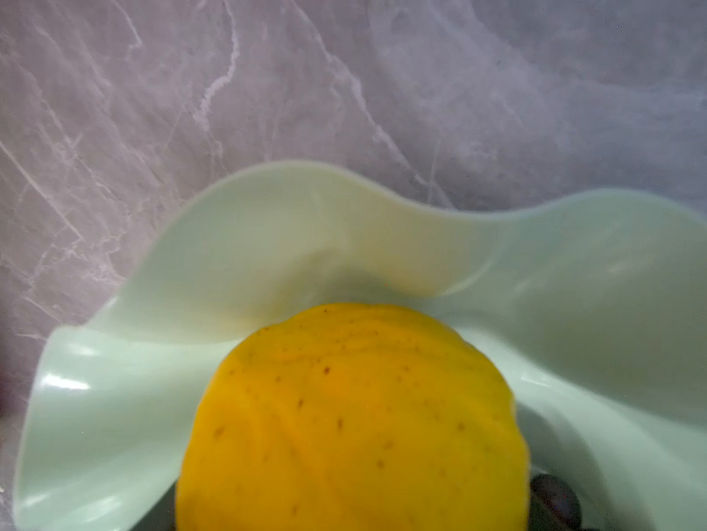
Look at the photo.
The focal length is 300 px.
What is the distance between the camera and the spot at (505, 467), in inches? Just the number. 2.5
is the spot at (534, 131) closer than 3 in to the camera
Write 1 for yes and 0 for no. 0
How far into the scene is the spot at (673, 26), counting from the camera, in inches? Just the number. 3.4
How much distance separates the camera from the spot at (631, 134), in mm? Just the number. 96
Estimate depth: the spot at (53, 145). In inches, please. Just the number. 5.1
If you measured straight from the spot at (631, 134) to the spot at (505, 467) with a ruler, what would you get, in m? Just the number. 0.105
